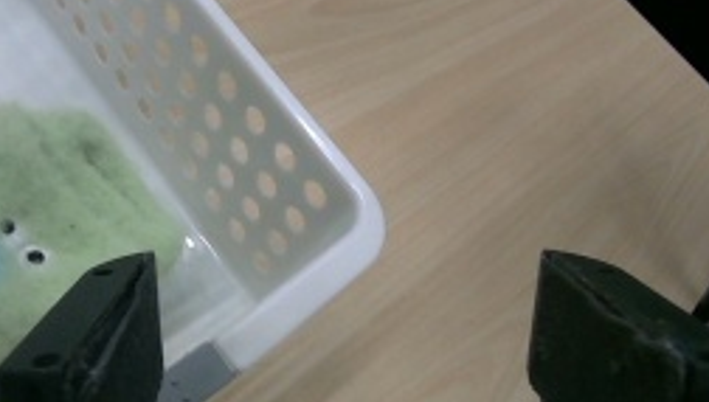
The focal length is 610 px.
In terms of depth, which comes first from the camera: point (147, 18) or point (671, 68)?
point (147, 18)
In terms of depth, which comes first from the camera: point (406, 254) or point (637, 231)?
point (406, 254)
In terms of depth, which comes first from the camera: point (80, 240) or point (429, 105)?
point (80, 240)
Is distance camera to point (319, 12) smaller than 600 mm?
Yep.
